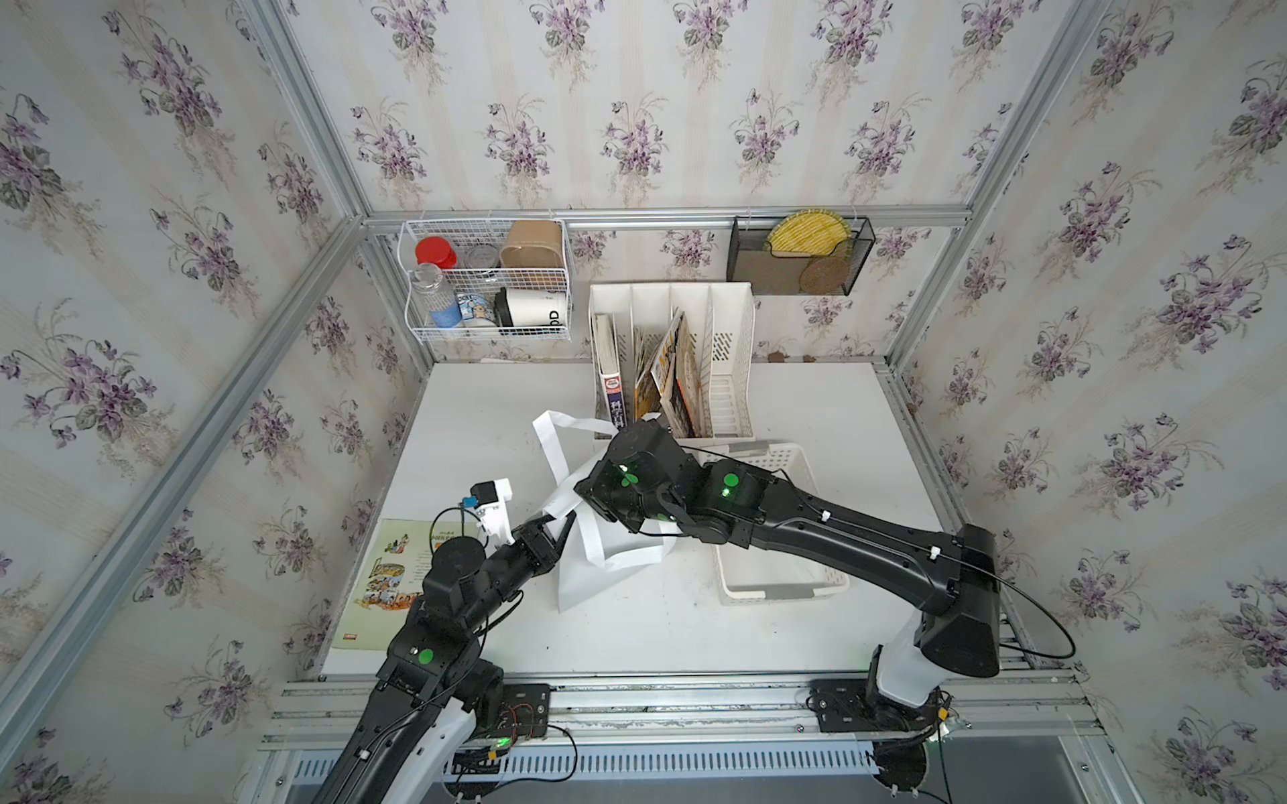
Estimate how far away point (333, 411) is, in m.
0.907
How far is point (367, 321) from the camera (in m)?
1.018
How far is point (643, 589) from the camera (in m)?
0.866
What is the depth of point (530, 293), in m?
0.952
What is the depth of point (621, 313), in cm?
101.1
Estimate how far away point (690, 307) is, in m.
1.041
